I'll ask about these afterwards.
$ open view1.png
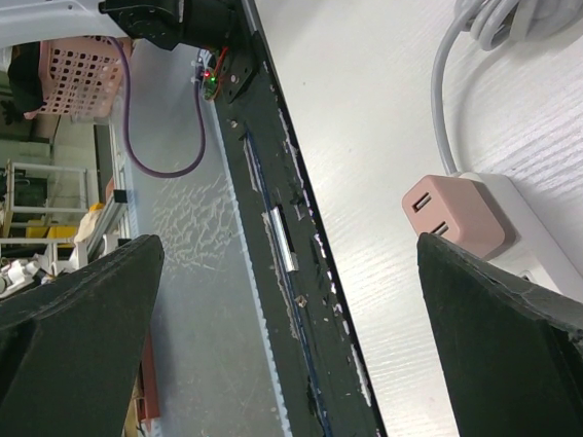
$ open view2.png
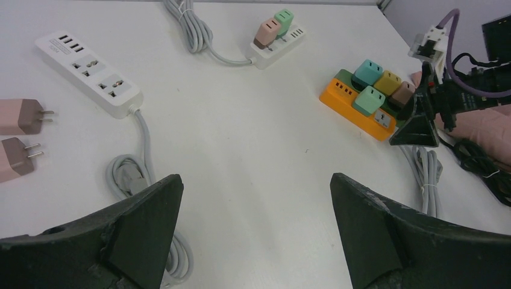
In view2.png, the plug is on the left.
